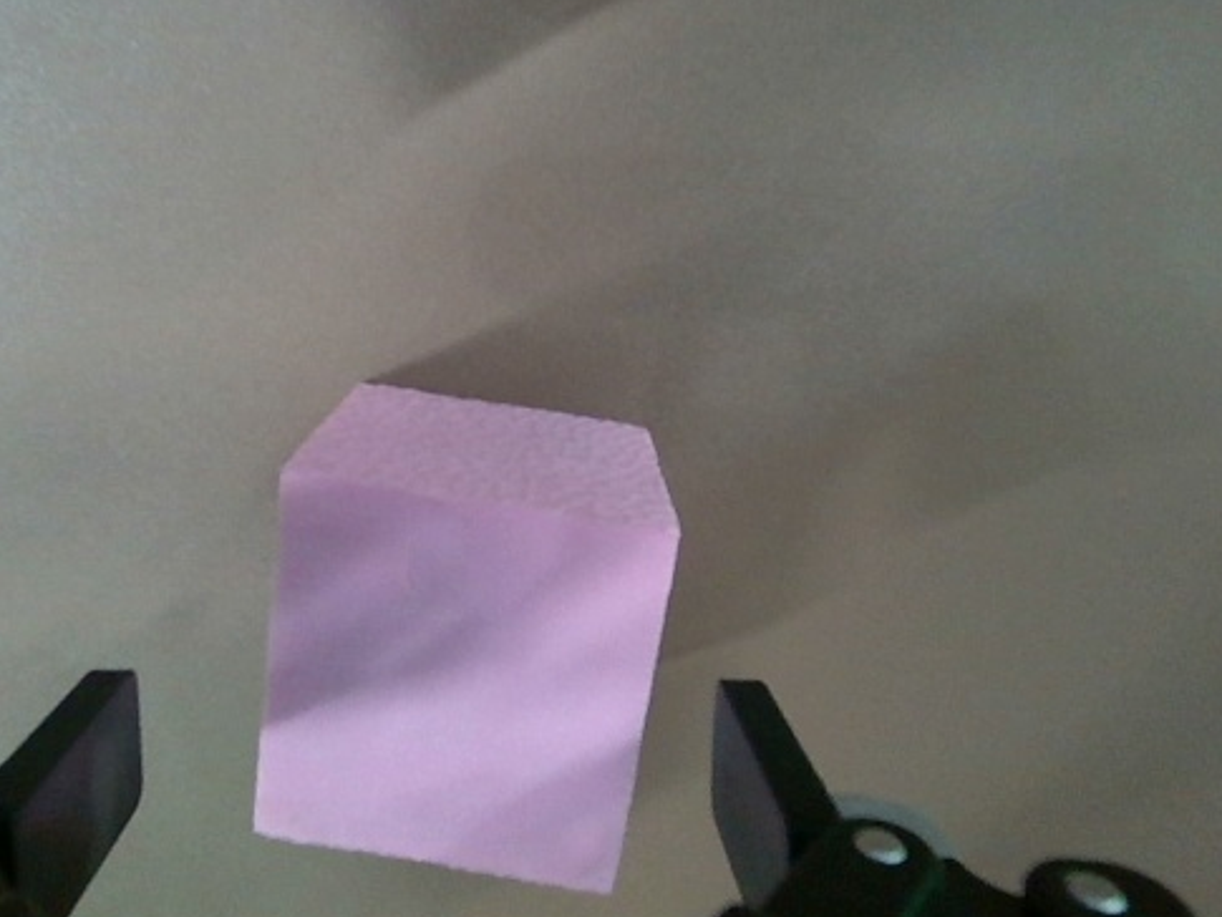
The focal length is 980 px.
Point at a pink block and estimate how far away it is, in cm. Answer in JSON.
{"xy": [477, 560], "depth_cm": 14.1}
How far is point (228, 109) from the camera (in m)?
0.182
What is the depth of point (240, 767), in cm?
23.0
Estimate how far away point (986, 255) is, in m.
0.194
